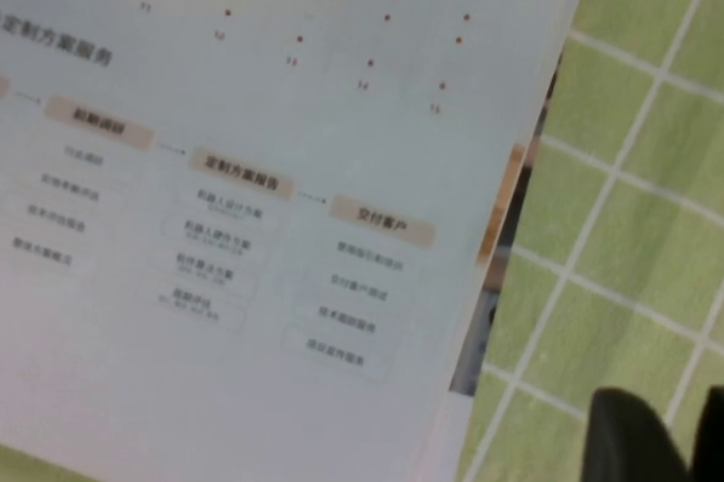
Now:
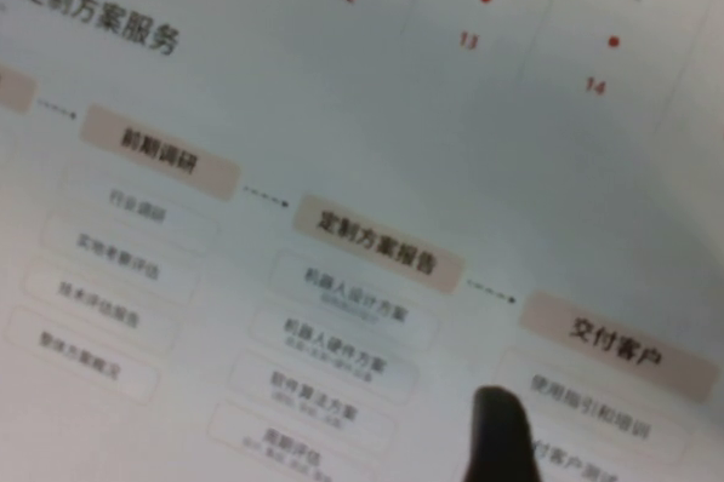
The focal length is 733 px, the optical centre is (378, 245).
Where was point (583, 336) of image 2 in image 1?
[365, 218]
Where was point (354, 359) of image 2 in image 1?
[230, 242]
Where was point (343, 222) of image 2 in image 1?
[221, 162]
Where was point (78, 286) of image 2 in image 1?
[41, 207]
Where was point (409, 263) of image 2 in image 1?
[262, 184]
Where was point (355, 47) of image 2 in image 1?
[226, 63]
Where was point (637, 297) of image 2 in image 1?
[391, 195]
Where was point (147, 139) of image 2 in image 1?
[91, 115]
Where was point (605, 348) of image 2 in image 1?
[376, 223]
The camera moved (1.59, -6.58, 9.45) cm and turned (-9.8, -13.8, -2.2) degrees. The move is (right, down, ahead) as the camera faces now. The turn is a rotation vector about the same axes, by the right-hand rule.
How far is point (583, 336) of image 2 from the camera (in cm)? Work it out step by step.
Match in image 1: (365, 218)
Lens distortion: small
Without the rotation = (365, 218) rotated by (9.8, 13.8, 2.2) degrees = (550, 90)
Shift in y = 90 - 336 = -246 px
Pixels from centre = 90 - 245 = -155 px
Depth = (focal length · move down - pixels from centre · move ahead) / shift = (733 · (-6.58) - (-155) · 9.45) / (-246) = (-4823.14 - (-1464.75)) / (-246) = -3358.39 / (-246) = 13.7 cm
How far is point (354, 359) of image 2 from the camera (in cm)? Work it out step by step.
Match in image 1: (230, 242)
Lens distortion: small
Without the rotation = (230, 242) rotated by (9.8, 13.8, 2.2) degrees = (411, 114)
Shift in y = 114 - 359 = -245 px
Pixels from centre = 114 - 245 = -131 px
Depth = (focal length · move down - pixels from centre · move ahead) / shift = (733 · (-6.58) - (-131) · 9.45) / (-245) = (-4823.14 - (-1237.95)) / (-245) = -3585.19 / (-245) = 14.6 cm
